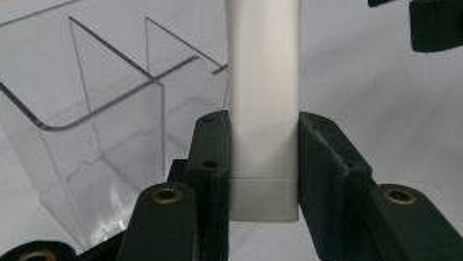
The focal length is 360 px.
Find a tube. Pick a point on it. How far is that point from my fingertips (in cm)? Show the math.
Where the fingertips would meet: at (270, 146), depth ≈ 11.2 cm
Tube: at (263, 107), depth ≈ 9.1 cm
Ahead = object depth − fingertip depth = 9.1 − 11.2 = -2.1 cm
Right of the fingertips ≈ -0.3 cm
Down from the fingertips ≈ -1.0 cm
Distance = √(ahead² + right² + down²) = √((-2.1)² + (-0.3)² + (-1.0)²) = 2.3 cm
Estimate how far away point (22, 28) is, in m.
0.139
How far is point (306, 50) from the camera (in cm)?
33.3
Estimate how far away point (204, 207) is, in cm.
7.4
